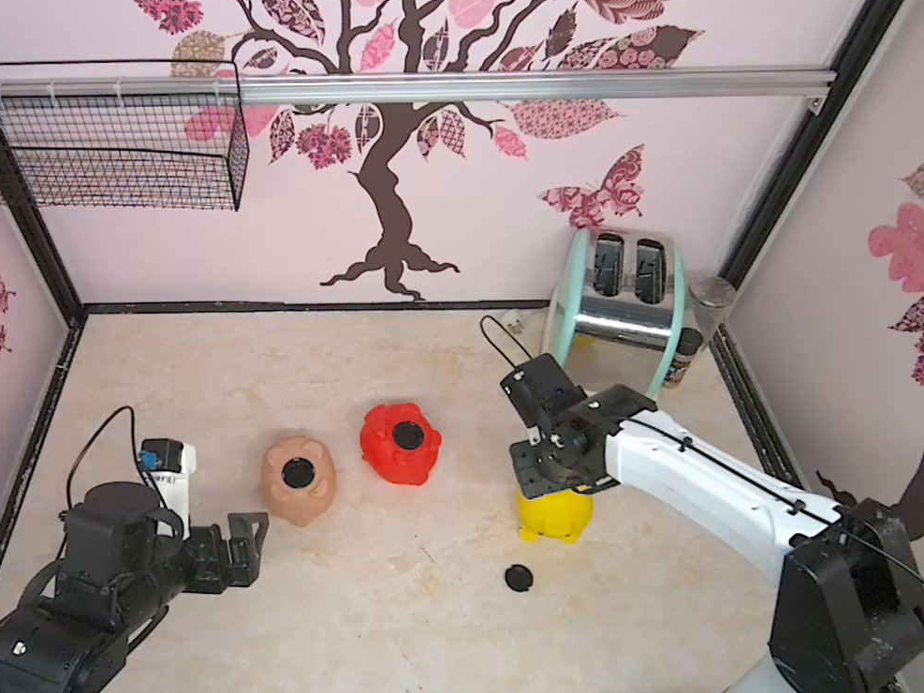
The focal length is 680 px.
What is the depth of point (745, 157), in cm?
109.6
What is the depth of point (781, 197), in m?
1.08
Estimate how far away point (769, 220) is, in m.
1.11
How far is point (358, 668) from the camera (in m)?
0.84
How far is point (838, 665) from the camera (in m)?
0.45
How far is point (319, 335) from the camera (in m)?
1.21
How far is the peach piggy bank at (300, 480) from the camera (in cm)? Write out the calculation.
Edges: (300, 434), (300, 525)
Real size ≈ 12.9 cm
Size in the image = 525 - 434 = 91 px
Depth = focal length * real size / size in the image = 680 * 12.9 / 91 = 96.4 cm
